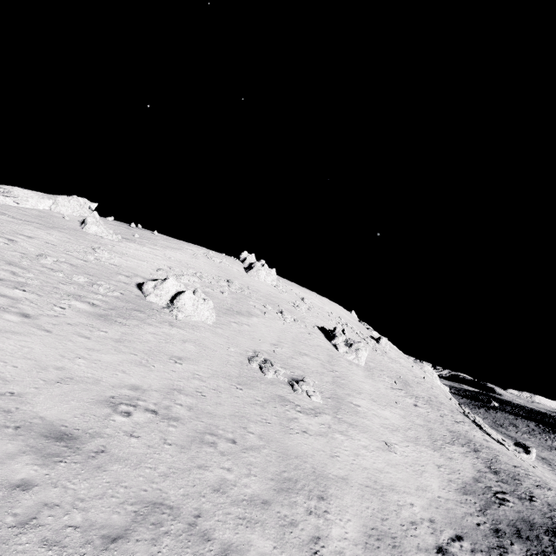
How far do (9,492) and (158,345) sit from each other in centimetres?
1148

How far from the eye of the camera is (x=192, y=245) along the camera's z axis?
5403 cm

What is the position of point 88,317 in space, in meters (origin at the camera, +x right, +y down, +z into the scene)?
(-12.61, 2.63, 18.47)

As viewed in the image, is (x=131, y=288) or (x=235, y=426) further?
(x=131, y=288)

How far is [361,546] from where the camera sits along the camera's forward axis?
11.5 metres

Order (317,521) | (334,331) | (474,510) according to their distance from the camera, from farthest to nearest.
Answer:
(334,331), (474,510), (317,521)

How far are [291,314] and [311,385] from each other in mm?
20184

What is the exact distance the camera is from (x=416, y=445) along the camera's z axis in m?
23.5

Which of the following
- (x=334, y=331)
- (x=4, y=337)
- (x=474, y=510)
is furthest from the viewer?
(x=334, y=331)

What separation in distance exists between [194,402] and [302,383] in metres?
10.6

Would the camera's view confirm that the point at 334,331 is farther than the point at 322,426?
Yes

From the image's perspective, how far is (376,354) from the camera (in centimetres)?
5247

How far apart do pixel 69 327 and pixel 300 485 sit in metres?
15.4

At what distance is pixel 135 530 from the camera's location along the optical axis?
27.0ft

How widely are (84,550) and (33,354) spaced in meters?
9.55

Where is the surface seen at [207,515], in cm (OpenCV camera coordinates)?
(-246, 825, 966)

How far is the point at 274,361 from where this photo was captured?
24.9m

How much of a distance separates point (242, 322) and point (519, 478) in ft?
94.3

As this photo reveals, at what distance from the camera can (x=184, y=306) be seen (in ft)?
83.6

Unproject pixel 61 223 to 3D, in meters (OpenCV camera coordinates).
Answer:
(-28.09, -7.04, 36.03)

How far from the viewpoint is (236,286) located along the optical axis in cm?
4147

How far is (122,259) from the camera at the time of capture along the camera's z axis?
32.4 meters

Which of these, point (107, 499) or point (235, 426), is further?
point (235, 426)
